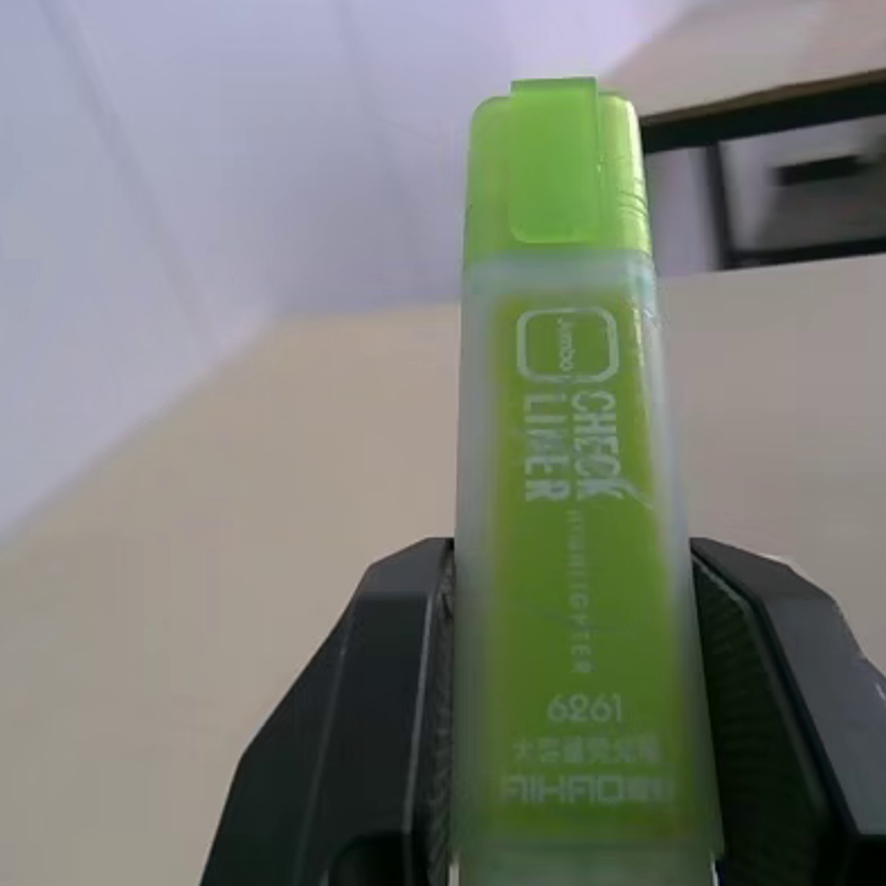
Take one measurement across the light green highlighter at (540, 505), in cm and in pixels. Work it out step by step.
Physical size ≈ 2.2 cm
Edge pixels: (459, 505), (680, 505)
Apparent size = 680 − 459 = 221 px
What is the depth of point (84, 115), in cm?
70.1
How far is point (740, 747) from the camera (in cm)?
7.3
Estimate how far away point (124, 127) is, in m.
0.732
